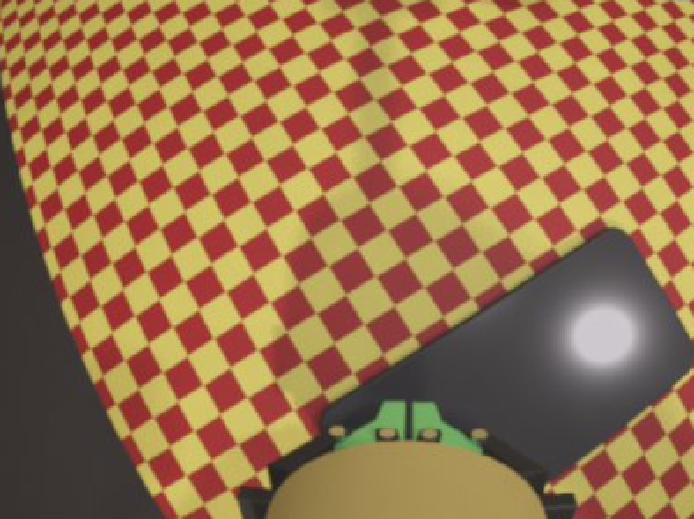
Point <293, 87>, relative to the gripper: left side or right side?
left
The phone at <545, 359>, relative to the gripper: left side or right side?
right
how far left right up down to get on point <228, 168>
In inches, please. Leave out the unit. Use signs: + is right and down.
[-3.1, -3.2]
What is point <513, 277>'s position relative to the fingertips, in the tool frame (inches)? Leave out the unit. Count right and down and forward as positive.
[+1.6, -1.5, +1.9]
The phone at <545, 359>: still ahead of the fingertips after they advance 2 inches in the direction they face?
No.
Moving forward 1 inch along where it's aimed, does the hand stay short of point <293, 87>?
Yes.
